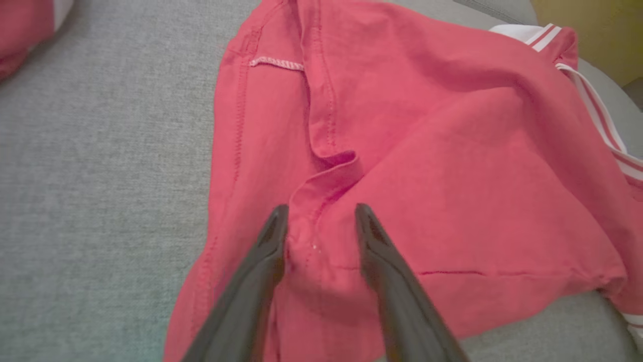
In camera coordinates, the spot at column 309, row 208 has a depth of 11 cm.
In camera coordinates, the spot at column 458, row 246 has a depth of 12 cm.
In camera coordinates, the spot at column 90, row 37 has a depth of 12 cm.
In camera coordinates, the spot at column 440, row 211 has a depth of 12 cm.
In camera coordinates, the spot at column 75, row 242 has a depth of 9 cm.
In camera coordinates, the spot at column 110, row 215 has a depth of 10 cm.
